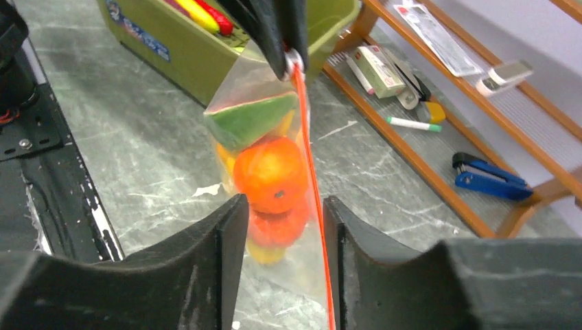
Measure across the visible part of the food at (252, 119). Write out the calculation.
Real size ≈ 3.0 cm
Edges: (249, 102), (257, 140)
Apparent size = √((257 − 249)² + (140 − 102)²) = 39 px
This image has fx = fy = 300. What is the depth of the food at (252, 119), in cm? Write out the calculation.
Distance = focal length × real size ÷ apparent size = 300 × 3.0 ÷ 39 = 23.1 cm
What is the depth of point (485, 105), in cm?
43.5
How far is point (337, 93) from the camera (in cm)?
59.4
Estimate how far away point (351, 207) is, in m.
0.472
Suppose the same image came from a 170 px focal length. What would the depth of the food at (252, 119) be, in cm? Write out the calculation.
Distance = focal length × real size ÷ apparent size = 170 × 3.0 ÷ 39 = 13.1 cm
